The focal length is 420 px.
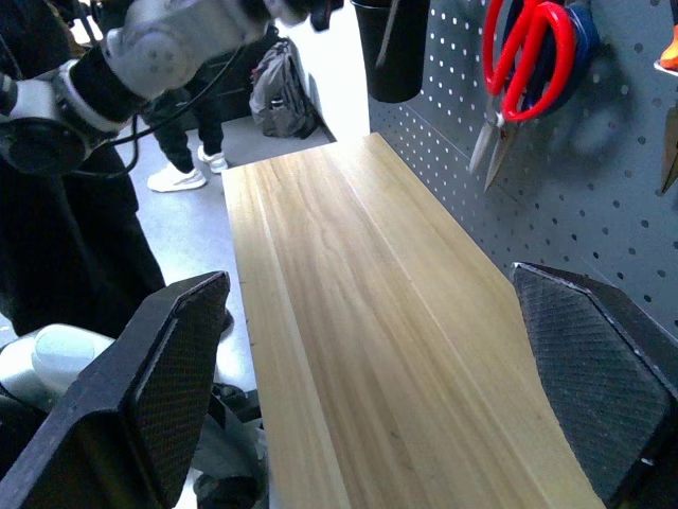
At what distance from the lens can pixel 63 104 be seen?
32.6cm

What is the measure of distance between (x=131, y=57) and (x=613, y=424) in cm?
34.7

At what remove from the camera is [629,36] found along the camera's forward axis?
0.242 metres

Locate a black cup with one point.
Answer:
(392, 42)

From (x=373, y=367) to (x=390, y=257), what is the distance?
0.522 ft

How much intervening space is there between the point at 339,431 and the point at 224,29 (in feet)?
1.067

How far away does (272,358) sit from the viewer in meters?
0.422

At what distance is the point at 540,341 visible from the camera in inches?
3.57

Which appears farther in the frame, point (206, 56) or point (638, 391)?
point (206, 56)

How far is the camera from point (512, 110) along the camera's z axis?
30.8 centimetres

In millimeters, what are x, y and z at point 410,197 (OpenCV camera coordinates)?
(109, -81, 602)

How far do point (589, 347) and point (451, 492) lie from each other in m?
0.286

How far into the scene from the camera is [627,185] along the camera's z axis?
0.279 metres

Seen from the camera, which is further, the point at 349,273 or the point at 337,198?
the point at 337,198

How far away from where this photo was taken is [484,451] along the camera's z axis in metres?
0.326

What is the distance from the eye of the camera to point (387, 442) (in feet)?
1.122

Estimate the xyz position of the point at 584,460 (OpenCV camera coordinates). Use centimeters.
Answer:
(4.6, 3.8, 7.6)

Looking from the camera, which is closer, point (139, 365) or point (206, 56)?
point (139, 365)
